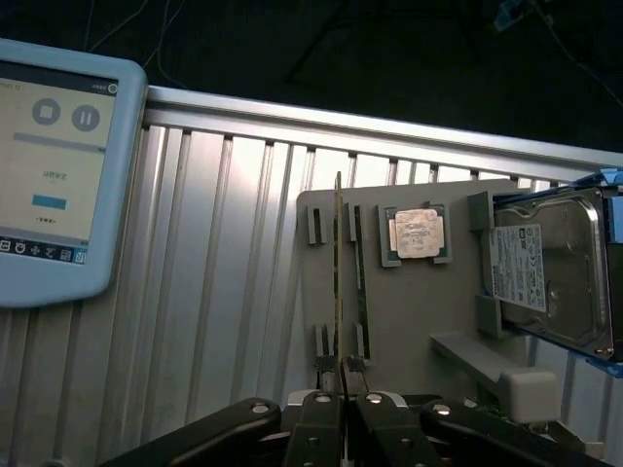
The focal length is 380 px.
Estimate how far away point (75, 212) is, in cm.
32.7
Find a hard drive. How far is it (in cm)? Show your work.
Pixel: (552, 265)
Edge pixels: (552, 190), (552, 341)
Size in pixels = 341 - 190 = 151 px
Actual size ~ 10.4 cm
Distance from the camera = focal length * actual size / size in pixels = 380 * 10.4 / 151 = 26.2 cm
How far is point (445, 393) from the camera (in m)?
0.356
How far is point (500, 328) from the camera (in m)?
0.323
